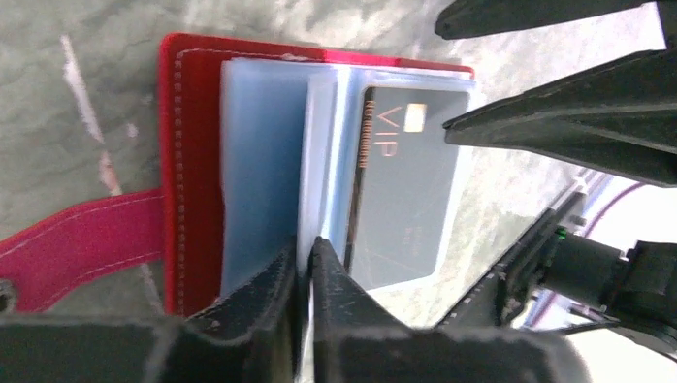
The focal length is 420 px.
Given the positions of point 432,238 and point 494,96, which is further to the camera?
point 494,96

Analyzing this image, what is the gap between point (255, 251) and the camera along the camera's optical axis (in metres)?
0.13

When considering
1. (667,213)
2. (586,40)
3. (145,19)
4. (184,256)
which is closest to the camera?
(145,19)

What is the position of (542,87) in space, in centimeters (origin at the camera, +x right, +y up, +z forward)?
(6.0, 3.0, 12.5)

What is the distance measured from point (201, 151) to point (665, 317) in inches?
15.37

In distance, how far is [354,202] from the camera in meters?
0.16

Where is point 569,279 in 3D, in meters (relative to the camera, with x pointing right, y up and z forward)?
(0.221, -0.085, 0.404)

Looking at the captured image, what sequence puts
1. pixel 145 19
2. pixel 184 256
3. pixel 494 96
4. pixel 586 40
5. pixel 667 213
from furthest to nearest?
1. pixel 667 213
2. pixel 586 40
3. pixel 494 96
4. pixel 184 256
5. pixel 145 19

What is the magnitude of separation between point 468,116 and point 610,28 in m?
0.35

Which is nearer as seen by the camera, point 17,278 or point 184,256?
point 17,278

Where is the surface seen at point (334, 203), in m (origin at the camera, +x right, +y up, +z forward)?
(-0.002, -0.004, 0.152)

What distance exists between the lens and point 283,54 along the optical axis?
13.2 cm

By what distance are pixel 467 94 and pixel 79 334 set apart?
6.47 inches

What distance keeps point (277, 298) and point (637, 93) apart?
100 millimetres

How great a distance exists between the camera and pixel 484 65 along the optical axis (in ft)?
0.77

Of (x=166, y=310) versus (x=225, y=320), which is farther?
(x=166, y=310)

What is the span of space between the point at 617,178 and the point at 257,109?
68.3cm

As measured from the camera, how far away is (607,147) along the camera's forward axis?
145 millimetres

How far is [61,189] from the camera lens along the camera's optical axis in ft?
0.32

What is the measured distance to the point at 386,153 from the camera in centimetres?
16.1

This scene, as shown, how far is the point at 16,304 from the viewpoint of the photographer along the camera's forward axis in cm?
9.5

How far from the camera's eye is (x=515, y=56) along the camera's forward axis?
0.861ft

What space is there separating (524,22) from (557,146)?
0.05m
